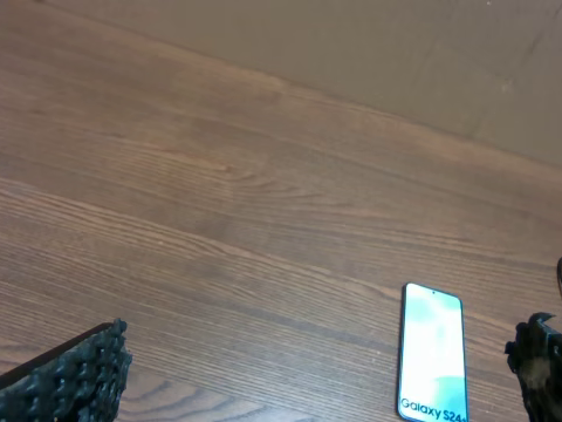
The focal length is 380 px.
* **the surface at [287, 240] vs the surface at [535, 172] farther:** the surface at [535, 172]
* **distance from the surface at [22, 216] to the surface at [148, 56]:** 35.2 cm
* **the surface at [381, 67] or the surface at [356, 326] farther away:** the surface at [381, 67]
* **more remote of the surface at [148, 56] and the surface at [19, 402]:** the surface at [148, 56]
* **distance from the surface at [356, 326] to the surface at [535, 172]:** 50.2 cm
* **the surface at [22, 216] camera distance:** 43.4 cm
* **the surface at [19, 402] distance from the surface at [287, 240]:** 41.5 cm
